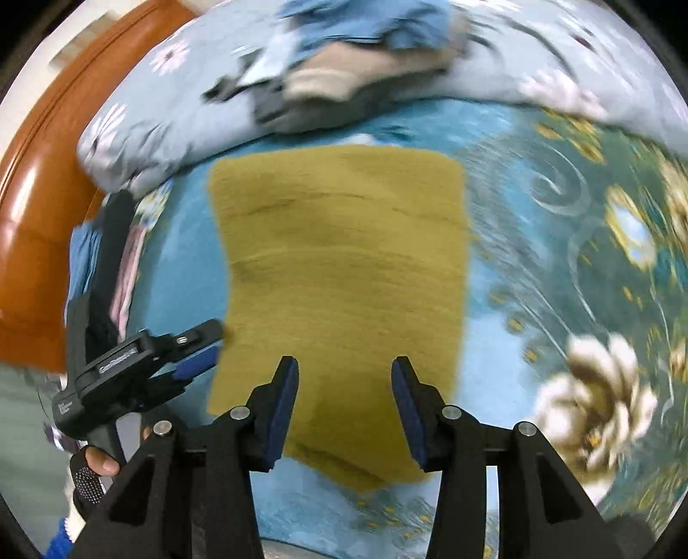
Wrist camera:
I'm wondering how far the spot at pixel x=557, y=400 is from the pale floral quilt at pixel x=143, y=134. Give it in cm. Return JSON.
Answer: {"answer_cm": 86.5}
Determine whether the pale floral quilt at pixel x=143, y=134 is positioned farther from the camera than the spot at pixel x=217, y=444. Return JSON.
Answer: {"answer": true}
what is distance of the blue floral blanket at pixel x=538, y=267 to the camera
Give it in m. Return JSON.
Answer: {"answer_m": 0.175}
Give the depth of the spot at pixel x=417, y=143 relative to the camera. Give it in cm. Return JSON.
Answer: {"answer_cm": 24.5}
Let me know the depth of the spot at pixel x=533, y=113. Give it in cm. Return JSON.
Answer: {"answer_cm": 19.3}
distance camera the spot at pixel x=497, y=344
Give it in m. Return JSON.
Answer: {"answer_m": 0.179}
